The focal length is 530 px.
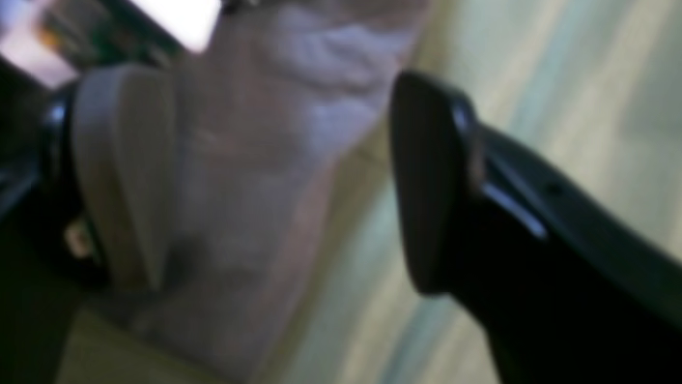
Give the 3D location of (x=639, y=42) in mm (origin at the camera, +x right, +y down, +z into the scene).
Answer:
(139, -71, 262)

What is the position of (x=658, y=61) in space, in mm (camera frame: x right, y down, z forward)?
(147, -62, 261)

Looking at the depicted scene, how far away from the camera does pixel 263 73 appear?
0.726ft

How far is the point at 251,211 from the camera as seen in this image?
8.55 inches

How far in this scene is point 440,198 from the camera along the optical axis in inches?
3.52

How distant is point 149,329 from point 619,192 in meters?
0.209

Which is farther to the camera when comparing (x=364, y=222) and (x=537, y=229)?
(x=364, y=222)

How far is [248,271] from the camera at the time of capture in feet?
0.705

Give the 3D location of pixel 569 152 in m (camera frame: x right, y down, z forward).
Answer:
(0.101, -0.019, 0.249)

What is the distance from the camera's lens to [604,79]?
0.256 meters

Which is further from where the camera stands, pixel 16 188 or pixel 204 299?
pixel 204 299

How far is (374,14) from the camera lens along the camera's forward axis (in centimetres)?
22.8

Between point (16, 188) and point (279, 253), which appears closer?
point (16, 188)

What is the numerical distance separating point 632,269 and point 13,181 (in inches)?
3.32

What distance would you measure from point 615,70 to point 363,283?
15.4 centimetres

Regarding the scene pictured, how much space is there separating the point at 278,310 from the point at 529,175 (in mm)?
154

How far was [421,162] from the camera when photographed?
97 mm

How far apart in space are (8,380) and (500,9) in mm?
250

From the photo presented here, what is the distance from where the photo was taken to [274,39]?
222mm

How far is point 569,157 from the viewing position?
24.9 centimetres

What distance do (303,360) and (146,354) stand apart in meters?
0.064
